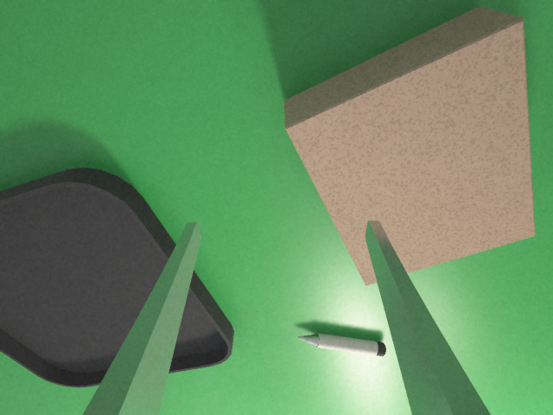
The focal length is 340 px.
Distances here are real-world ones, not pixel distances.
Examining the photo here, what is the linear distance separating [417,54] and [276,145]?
0.096 m

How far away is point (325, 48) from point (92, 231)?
21.7 centimetres

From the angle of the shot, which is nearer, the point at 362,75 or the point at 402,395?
the point at 362,75

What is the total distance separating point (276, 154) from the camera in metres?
0.226

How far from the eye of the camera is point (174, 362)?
1.220ft

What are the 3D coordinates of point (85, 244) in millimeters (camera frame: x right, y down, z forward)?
(-155, 30, 274)

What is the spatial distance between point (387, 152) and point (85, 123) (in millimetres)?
185

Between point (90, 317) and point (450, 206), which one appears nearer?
point (450, 206)

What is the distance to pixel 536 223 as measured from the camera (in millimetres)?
260

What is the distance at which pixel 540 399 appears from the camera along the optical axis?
1.420 feet

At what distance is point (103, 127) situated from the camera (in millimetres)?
216

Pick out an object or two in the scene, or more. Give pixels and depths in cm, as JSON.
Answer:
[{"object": "tray", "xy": [90, 278], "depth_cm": 29.9}, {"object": "box", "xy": [425, 143], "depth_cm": 17.6}, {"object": "marker", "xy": [346, 344], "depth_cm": 34.3}]

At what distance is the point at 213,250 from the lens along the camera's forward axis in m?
0.281

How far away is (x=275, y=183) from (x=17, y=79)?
16.7cm

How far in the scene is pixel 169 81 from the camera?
0.199 meters

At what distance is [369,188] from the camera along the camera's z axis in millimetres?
193

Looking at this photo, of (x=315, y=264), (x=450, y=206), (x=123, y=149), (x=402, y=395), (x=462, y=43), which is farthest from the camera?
(x=402, y=395)

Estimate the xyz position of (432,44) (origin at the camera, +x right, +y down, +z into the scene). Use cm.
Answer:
(7.6, -7.9, 16.4)
